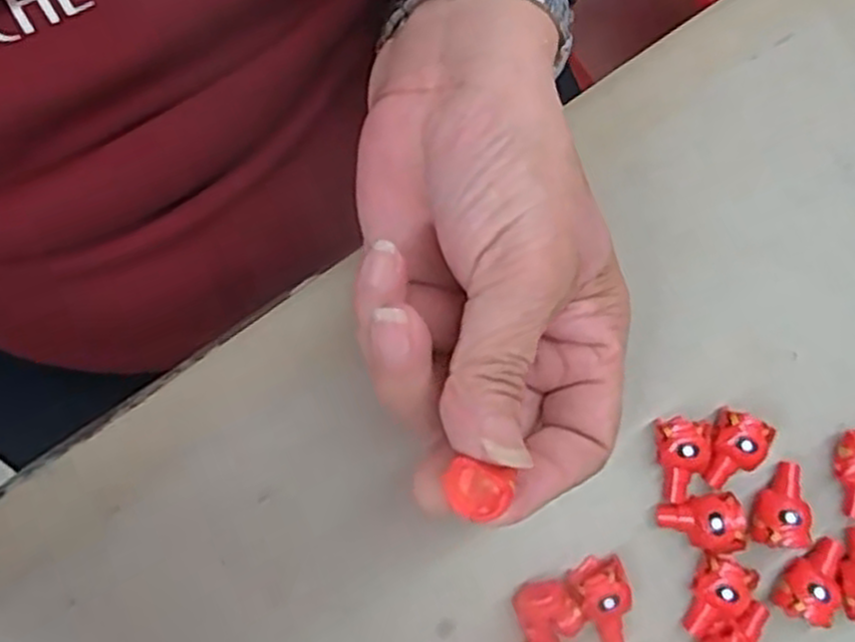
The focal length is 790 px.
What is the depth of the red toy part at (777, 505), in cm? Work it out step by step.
Endpoints: (781, 461), (782, 548)
Physical size ≈ 2.7 cm
Apparent size = √((782 − 781)² + (548 − 461)²) = 87 px
Depth = focal length × physical size / apparent size = 790 × 2.7 / 87 = 24.5 cm
